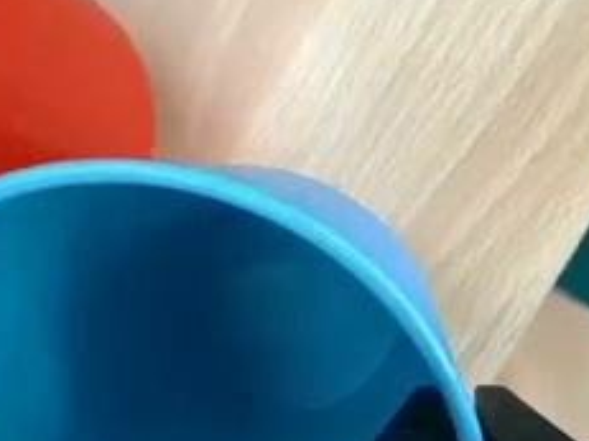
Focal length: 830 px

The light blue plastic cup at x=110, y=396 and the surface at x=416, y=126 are 11.1 centimetres apart.
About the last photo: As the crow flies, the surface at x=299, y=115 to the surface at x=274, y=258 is 7.8 centimetres.
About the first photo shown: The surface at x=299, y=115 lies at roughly 22.3 centimetres from the camera.
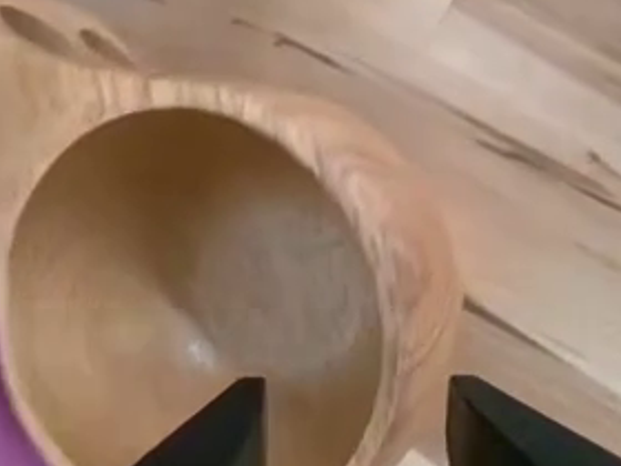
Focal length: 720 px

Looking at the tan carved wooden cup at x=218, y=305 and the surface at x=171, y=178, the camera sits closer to the surface at x=171, y=178.
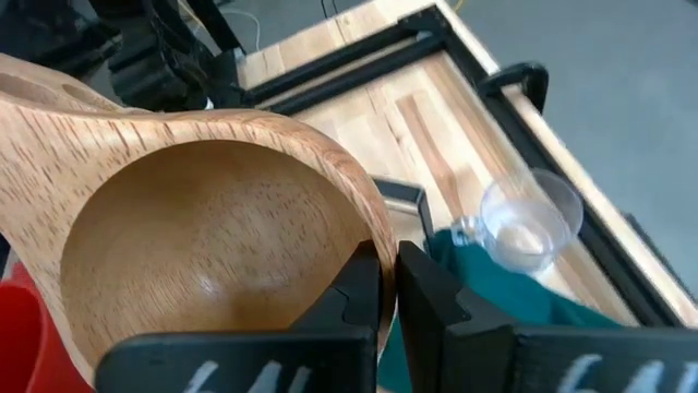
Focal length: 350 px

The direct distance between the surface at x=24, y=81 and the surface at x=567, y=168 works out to 41.2 centimetres.
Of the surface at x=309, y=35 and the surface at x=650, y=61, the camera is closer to the surface at x=309, y=35.
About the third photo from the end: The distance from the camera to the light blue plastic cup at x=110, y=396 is 14.1 centimetres.
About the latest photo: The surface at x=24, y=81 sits 9.8 centimetres from the camera.
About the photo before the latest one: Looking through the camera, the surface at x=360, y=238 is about 11.7 centimetres away.
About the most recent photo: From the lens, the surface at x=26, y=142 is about 8.7 centimetres away.
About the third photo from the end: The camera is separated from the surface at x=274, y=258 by 15.3 centimetres.
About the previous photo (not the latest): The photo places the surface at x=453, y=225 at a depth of 17.6 centimetres.
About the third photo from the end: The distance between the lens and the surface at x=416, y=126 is 21.5 centimetres.
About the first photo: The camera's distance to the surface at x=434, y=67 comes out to 21.6 centimetres.
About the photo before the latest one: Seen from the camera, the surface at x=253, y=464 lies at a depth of 8.3 centimetres.
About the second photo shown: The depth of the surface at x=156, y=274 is 17.8 centimetres.
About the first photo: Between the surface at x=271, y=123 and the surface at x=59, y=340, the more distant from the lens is the surface at x=271, y=123.
